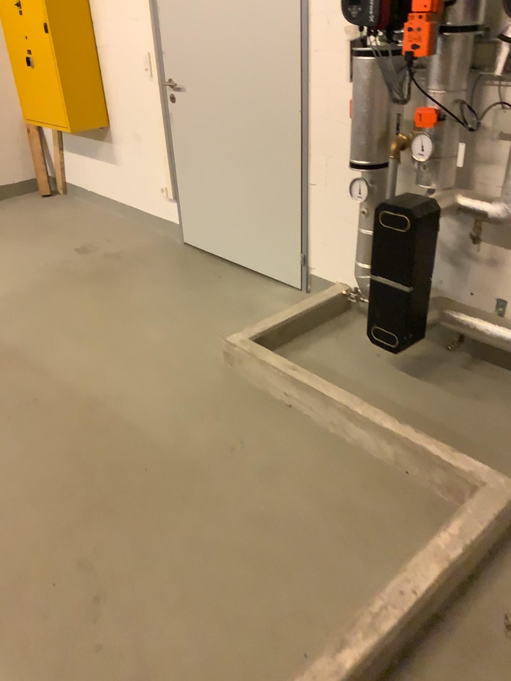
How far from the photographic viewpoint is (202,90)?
3.24m

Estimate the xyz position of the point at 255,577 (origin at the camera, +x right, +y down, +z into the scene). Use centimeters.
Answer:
(0, 69, 161)

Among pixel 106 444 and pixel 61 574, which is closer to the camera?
pixel 61 574

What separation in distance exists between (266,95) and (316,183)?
52 centimetres

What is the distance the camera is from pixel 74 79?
3941 millimetres

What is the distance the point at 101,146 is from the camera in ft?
14.5

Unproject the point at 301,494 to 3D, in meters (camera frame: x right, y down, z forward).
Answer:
(0.15, 0.54, 1.88)

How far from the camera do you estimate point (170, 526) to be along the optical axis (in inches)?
70.4

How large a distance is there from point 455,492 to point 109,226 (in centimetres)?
331

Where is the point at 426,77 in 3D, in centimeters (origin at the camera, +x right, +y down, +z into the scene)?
(62, -92, 204)

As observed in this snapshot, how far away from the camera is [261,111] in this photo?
294 cm

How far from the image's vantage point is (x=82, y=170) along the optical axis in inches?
191

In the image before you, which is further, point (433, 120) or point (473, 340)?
point (473, 340)

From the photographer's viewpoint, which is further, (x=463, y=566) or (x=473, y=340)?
(x=473, y=340)

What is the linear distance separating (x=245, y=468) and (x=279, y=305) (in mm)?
1205

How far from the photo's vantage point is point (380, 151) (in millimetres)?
2229

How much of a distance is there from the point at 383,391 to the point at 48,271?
236 cm

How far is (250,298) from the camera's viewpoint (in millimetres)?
3146

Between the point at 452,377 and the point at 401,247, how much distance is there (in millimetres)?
670

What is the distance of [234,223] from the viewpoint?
11.3ft

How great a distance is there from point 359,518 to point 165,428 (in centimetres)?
83

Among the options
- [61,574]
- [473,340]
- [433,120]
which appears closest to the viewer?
[61,574]

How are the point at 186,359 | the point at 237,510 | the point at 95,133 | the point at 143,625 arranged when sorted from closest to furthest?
the point at 143,625, the point at 237,510, the point at 186,359, the point at 95,133
